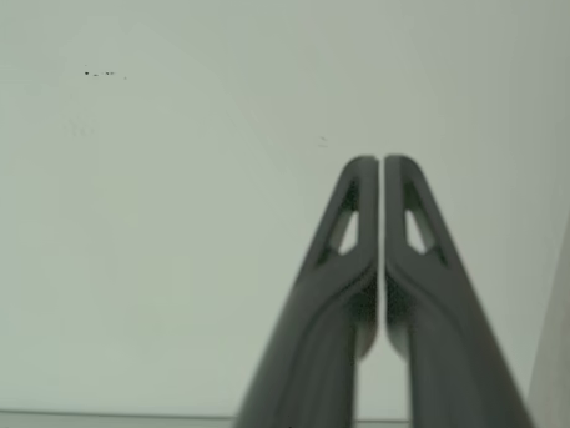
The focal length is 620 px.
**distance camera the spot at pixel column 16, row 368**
Around 107.7cm.

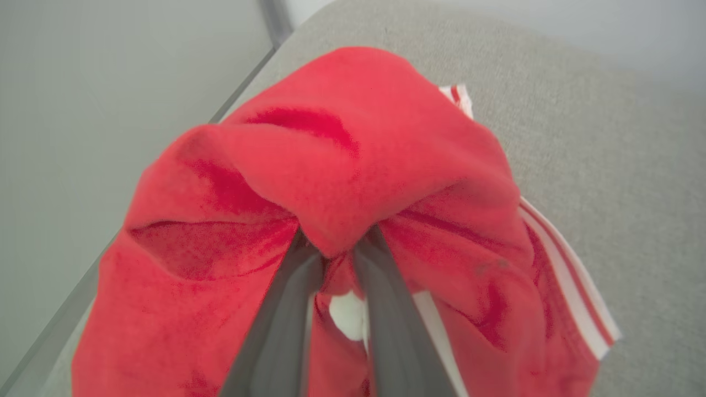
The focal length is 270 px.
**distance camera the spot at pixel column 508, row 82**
Around 22.3cm.

